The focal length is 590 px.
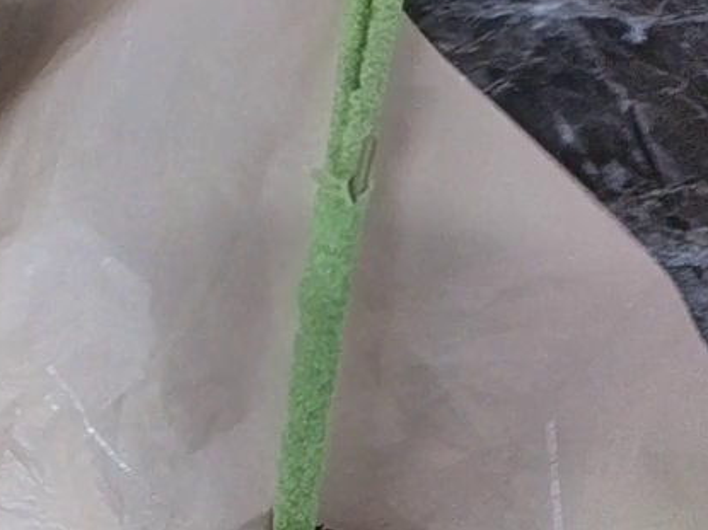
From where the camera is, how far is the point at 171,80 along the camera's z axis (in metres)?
0.10

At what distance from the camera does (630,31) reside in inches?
4.06

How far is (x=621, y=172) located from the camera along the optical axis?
0.336 feet

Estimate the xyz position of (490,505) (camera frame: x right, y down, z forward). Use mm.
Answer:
(25, 43, 98)

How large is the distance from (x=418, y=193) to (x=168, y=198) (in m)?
0.04

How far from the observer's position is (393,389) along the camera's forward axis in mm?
98

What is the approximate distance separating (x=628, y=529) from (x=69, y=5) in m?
0.15

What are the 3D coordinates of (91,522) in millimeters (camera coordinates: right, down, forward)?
(-49, 49, 95)

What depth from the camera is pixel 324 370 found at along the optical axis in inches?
3.46

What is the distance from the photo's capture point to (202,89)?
0.10 meters

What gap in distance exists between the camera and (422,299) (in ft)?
0.32

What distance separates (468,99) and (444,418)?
0.182 ft

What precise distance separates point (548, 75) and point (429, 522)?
0.277 ft

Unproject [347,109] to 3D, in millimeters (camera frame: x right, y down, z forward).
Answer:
(-1, -24, 88)

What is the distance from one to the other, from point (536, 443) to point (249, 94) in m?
0.08

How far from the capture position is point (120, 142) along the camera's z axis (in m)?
0.10

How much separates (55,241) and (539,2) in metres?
0.10

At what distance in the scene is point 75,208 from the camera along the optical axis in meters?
0.10
